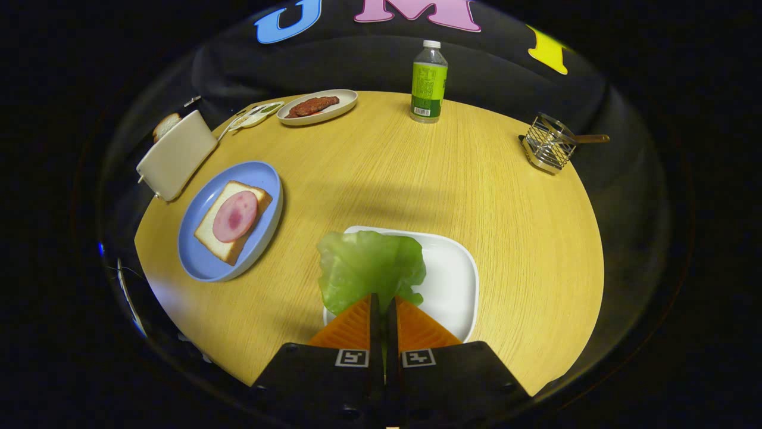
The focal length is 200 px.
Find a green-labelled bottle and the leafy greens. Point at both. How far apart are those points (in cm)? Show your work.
Green-labelled bottle: at (428, 81), depth ≈ 24.3 cm
Leafy greens: at (365, 268), depth ≈ 15.5 cm
Difference across the image ≈ 33.2 cm
Depth difference = 24.3 - 15.5 = 8.8 cm
Straight-line distance = √(difference across the image² + depth difference²) = √(33.2² + 8.8²) = 34.3 cm
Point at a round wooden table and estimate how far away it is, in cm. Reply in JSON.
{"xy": [416, 179], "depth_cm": 26.1}
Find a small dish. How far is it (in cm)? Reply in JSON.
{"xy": [256, 115], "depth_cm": 38.8}
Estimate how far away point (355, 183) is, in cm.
25.7
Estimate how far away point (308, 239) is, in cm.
21.3
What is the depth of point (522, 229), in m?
0.221
